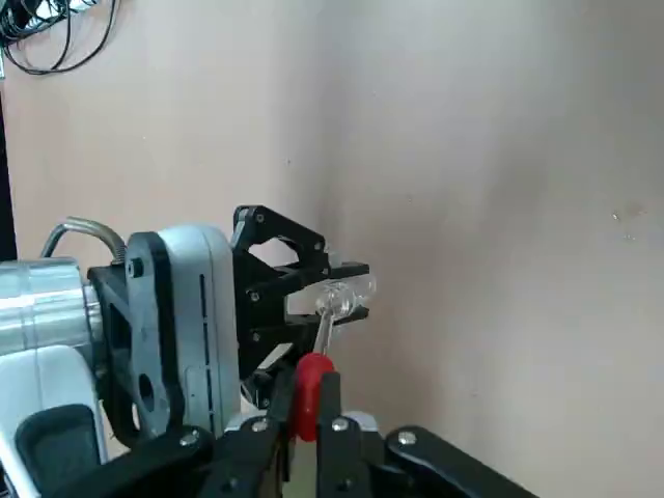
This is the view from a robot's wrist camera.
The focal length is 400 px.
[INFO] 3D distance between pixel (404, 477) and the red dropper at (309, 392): 5.1 centimetres
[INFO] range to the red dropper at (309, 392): 14.1 centimetres
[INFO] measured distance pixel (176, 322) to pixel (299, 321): 14.0 centimetres
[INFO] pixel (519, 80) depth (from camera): 35.8 centimetres
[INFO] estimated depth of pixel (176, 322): 14.5 centimetres
